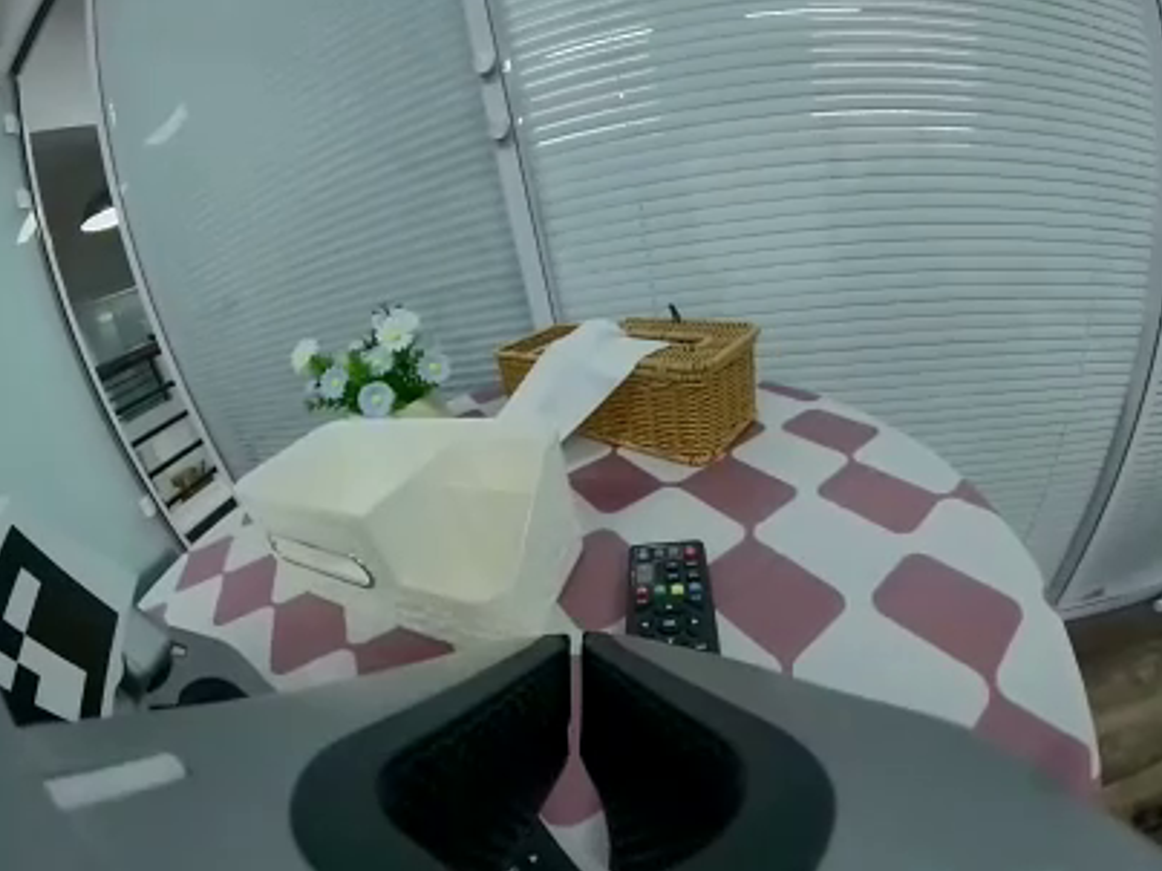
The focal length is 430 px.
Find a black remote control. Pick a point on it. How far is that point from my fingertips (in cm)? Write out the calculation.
Where the fingertips would meet: at (556, 632), depth ≈ 10.7 cm
Black remote control: at (673, 595), depth ≈ 23.9 cm
Forward = object depth − fingertip depth = 23.9 − 10.7 = 13.2 cm
Right of the fingertips ≈ 5.9 cm
Down from the fingertips ≈ 4.4 cm
Total distance = √(forward² + right² + down²) = √(13.2² + 5.9² + 4.4²) = 15.1 cm
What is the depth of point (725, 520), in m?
0.32
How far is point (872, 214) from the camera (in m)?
0.49
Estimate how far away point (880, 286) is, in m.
0.53
